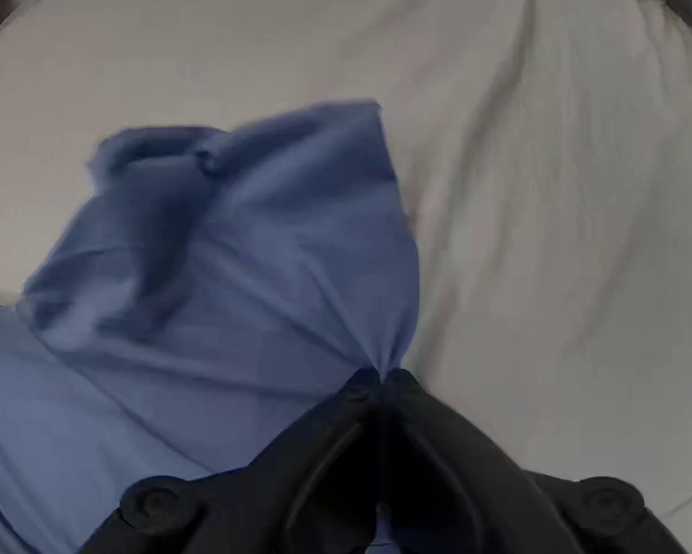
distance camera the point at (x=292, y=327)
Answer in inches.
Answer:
Roughly 5.2 inches
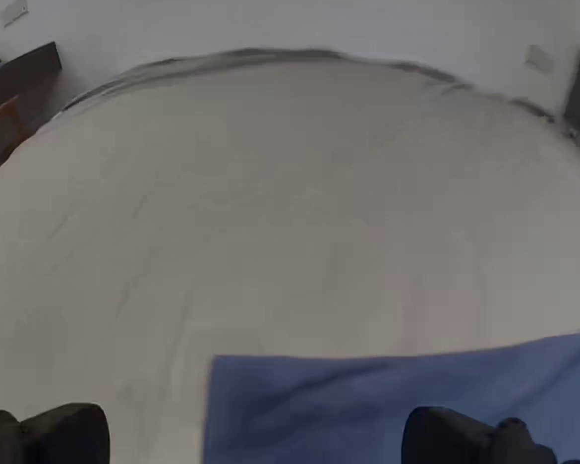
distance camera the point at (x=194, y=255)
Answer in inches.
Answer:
Roughly 8.5 inches
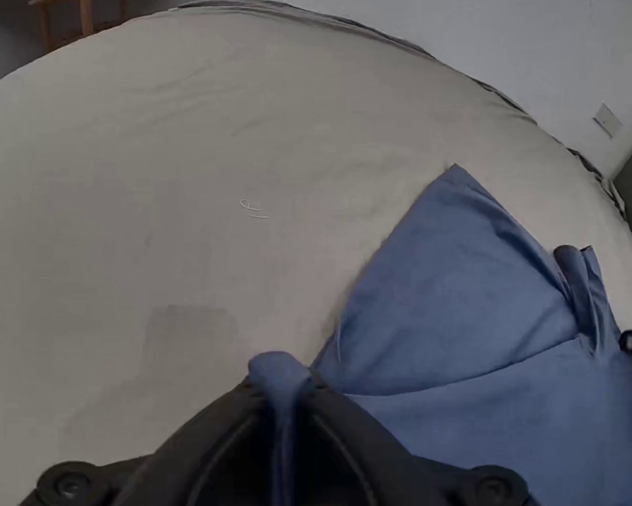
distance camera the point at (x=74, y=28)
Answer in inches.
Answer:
Roughly 22.1 inches
